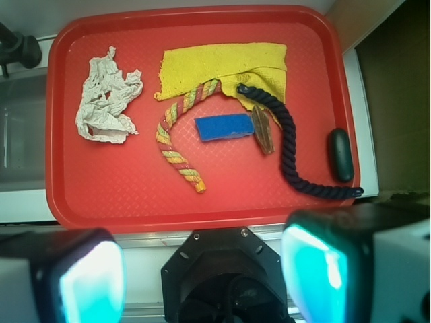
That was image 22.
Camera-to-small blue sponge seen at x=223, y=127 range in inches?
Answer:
11.0
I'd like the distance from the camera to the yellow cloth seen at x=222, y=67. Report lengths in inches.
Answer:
11.3
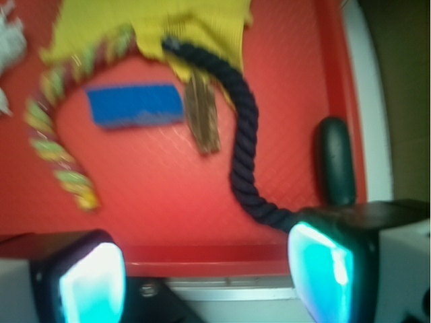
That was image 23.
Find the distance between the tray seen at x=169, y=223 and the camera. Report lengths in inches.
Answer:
6.7
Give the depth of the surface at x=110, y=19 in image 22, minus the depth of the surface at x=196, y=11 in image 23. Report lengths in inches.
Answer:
4.8
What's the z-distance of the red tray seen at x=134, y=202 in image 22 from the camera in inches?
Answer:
11.3
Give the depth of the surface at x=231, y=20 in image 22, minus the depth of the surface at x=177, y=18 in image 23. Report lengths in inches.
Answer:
5.2
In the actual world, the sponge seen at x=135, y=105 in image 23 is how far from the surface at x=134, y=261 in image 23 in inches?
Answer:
4.4
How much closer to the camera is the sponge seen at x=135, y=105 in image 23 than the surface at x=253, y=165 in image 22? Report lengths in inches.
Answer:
5.2
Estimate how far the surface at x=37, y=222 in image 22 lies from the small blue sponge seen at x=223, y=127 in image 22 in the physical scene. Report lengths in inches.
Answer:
11.4
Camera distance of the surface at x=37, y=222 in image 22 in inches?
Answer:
11.7
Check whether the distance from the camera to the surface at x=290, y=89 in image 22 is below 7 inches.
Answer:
No
